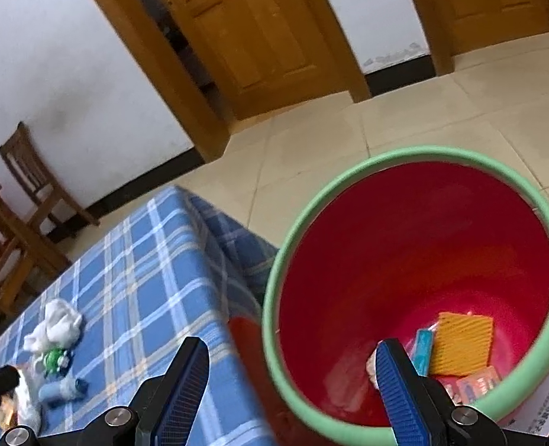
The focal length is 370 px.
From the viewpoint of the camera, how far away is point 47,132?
1.967 metres

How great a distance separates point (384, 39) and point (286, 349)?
1.629 meters

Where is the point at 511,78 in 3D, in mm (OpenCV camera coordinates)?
(1031, -666, 1280)

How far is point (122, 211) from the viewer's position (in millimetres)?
2255

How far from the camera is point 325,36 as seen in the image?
5.254 ft

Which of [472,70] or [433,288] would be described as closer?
[433,288]

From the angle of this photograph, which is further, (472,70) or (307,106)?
(307,106)

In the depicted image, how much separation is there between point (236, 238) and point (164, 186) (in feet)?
5.595

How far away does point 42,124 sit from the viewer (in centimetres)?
193.0

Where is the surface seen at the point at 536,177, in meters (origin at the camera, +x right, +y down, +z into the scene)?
(0.759, -0.148, 0.864)

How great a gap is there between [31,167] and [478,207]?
2.560 m

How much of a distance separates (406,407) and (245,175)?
166.3 centimetres

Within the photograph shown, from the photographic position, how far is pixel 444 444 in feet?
0.201

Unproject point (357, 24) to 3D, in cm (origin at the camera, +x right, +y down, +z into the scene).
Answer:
(36.2, -91.7, 146.9)

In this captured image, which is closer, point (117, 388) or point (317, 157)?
point (117, 388)

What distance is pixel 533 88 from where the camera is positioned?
116.0 cm

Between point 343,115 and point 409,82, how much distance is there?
37.4 centimetres

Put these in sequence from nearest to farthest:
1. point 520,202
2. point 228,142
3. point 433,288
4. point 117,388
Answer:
point 520,202 < point 117,388 < point 433,288 < point 228,142

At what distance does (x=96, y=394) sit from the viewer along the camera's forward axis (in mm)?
265

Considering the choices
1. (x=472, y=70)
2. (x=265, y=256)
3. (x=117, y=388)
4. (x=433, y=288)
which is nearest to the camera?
(x=117, y=388)

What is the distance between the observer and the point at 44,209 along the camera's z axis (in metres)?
1.974

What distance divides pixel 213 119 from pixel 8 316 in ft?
4.961

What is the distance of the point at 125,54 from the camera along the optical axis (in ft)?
5.416
